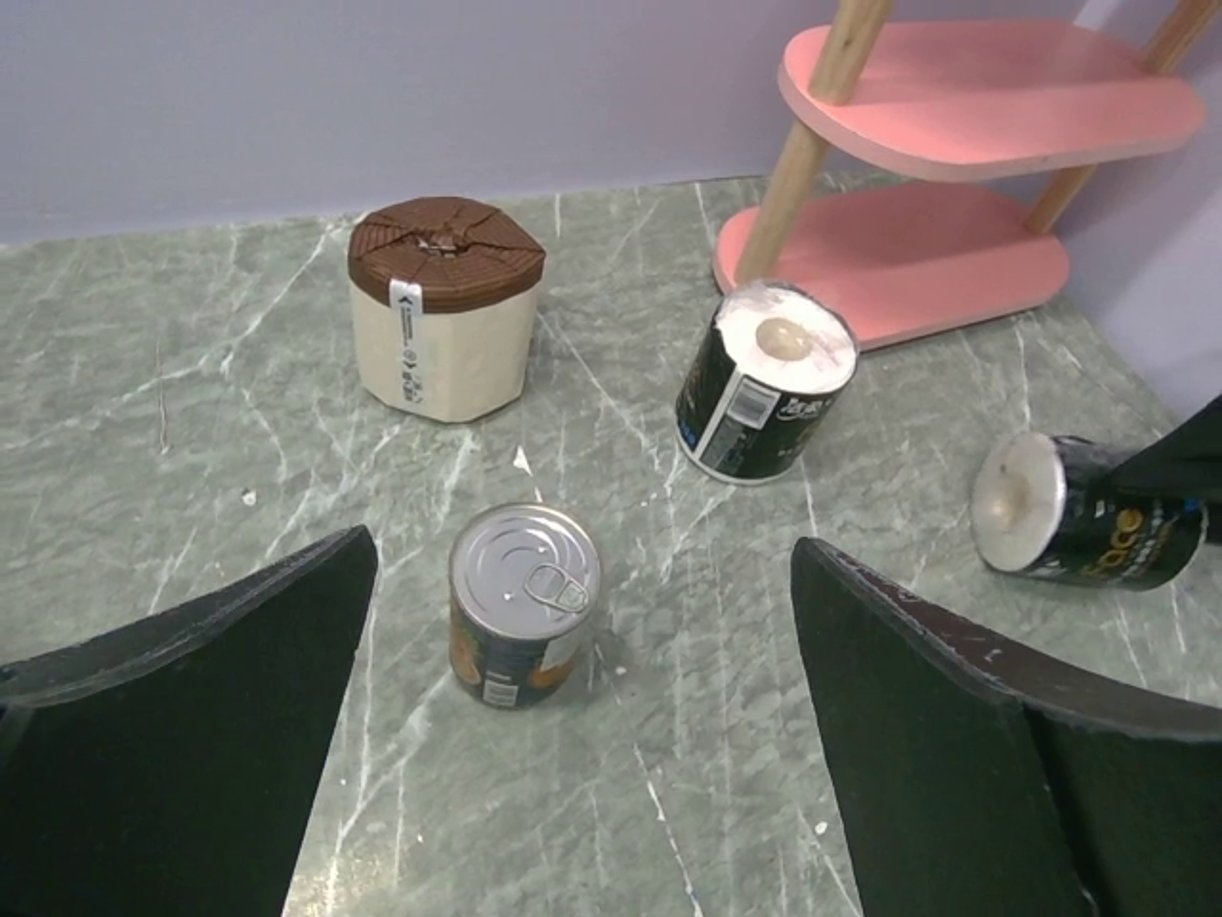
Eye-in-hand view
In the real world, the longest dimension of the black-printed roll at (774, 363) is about 13.9 centimetres.
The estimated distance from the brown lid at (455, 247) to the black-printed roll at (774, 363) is 21.4 centimetres.
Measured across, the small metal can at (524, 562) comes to 6.6 centimetres.
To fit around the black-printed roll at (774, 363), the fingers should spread 9.1 centimetres.
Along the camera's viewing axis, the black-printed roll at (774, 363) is 47.4 centimetres out.
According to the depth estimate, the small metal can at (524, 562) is 36.3 centimetres from the camera.
